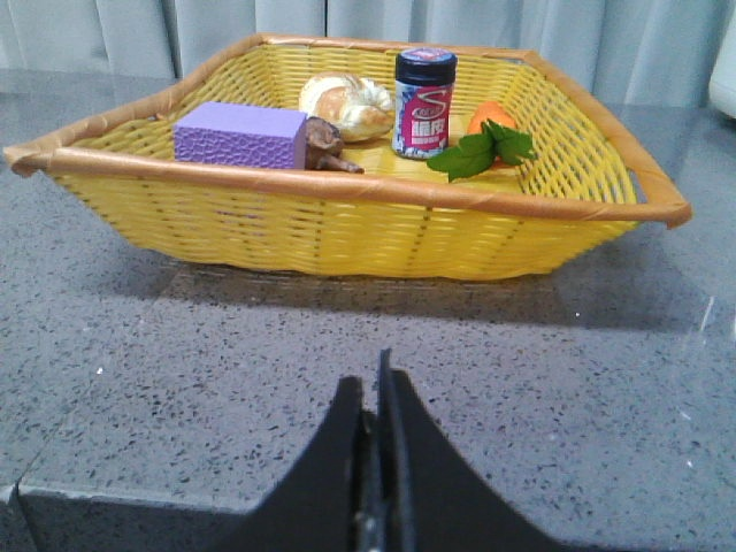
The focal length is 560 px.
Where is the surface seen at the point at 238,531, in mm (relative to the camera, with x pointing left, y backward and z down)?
(14, -65, 31)

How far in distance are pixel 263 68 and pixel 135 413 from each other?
1.357 ft

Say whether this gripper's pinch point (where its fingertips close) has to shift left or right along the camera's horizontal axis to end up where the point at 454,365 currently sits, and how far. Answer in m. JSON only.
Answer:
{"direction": "right", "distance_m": 0.036}

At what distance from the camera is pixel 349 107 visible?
46.7 cm

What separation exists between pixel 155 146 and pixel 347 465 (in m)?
0.314

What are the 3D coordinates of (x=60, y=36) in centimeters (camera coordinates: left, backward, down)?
(38.8, -72.9, -28.9)

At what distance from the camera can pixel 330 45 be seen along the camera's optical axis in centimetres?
56.3

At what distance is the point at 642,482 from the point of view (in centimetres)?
19.5

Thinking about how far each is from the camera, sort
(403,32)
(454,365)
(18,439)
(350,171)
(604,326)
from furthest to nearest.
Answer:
(403,32) → (350,171) → (604,326) → (454,365) → (18,439)

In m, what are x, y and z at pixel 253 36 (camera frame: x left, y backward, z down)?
(0.107, -0.550, -0.219)

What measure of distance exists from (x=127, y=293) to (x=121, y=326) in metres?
0.028

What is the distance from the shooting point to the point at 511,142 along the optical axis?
1.315ft

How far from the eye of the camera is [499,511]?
0.068 meters

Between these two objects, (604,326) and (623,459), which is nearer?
(623,459)

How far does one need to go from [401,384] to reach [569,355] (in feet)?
0.564

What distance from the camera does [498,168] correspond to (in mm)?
442

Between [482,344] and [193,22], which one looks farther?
[193,22]

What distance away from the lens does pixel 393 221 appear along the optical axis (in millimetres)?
244

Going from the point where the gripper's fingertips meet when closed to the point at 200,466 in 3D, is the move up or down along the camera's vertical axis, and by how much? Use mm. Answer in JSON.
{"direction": "down", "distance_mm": 37}

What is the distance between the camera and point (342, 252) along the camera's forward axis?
10.34 inches

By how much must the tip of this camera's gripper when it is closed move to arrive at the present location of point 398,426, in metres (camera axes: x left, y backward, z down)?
(-0.002, 0.027, -0.006)

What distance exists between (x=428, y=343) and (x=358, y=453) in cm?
17.7

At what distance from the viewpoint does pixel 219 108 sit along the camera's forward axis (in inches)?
12.58

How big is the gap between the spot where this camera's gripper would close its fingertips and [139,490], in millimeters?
110

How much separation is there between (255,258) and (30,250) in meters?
0.144

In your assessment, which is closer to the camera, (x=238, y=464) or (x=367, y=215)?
(x=238, y=464)

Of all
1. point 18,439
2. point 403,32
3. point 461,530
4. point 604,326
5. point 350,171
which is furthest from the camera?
point 403,32
